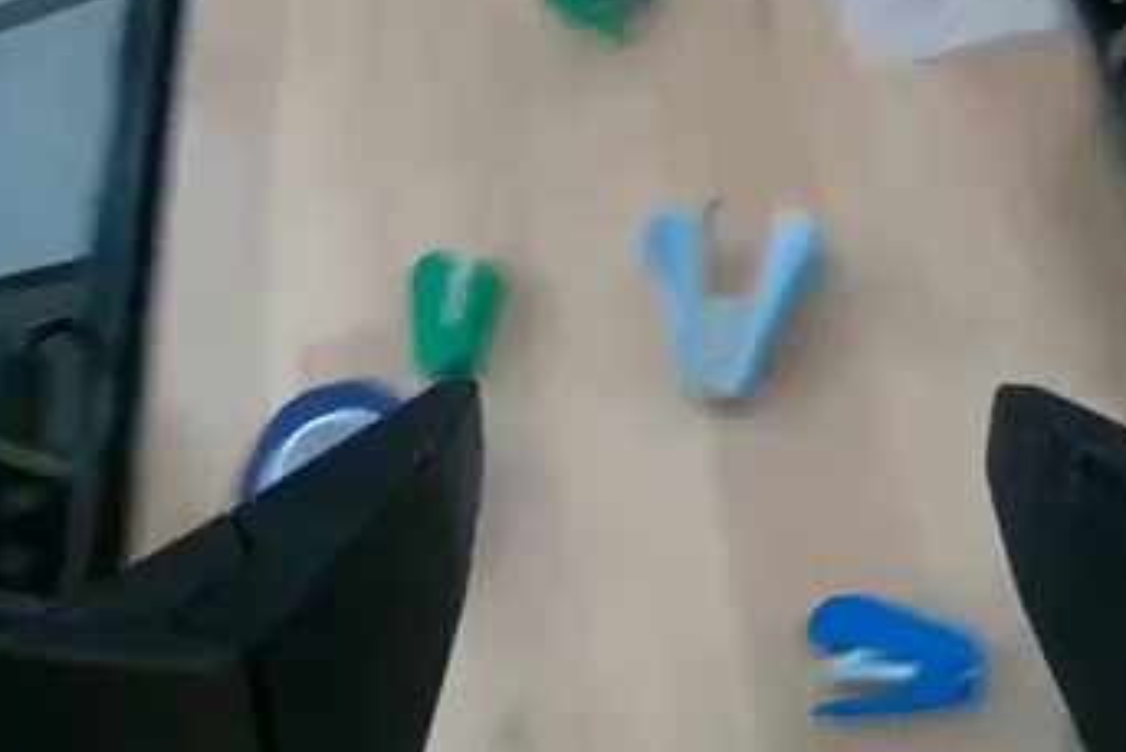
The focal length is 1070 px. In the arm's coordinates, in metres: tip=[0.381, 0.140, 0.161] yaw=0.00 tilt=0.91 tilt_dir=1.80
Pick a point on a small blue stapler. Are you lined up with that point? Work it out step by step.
Small blue stapler: at (887, 651)
Spot straight below the gripper: (891, 659)
Gap right in the image ≈ 0.000 m
Gap up in the image ≈ 0.002 m
Image right, in the arm's axes = (cos(yaw), sin(yaw)) = (cos(0.00), sin(0.00)) = (1.000, 0.000)
Image up, in the arm's axes = (-sin(yaw), cos(yaw)) = (0.000, 1.000)
Move = gap right * image right + gap up * image up = 0.000 * (1.000, 0.000) + 0.002 * (0.000, 1.000) = (0.000, 0.002) m
Target = tip + move = (0.381, 0.140) + (0.000, 0.002) = (0.381, 0.142) m
Length of the move = sqrt(0.000^2 + 0.002^2) = 0.002 m
Lined up (within 0.02 m)? 0.002 < 0.02, so yes
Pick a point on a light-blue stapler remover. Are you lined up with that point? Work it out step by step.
Light-blue stapler remover: at (733, 313)
Spot straight below the gripper: (891, 659)
Gap right in the image ≈ -0.032 m
Gap up in the image ≈ 0.091 m
Image right, in the arm's axes = (cos(yaw), sin(yaw)) = (cos(0.00), sin(0.00)) = (1.000, 0.000)
Image up, in the arm's axes = (-sin(yaw), cos(yaw)) = (0.000, 1.000)
Move = gap right * image right + gap up * image up = -0.032 * (1.000, 0.000) + 0.091 * (0.000, 1.000) = (-0.032, 0.091) m
Target = tip + move = (0.381, 0.140) + (-0.032, 0.091) = (0.349, 0.231) m
Length of the move = sqrt((-0.032)^2 + 0.091^2) = 0.096 m
Lined up (within 0.02 m)? 0.096 >= 0.02, so no
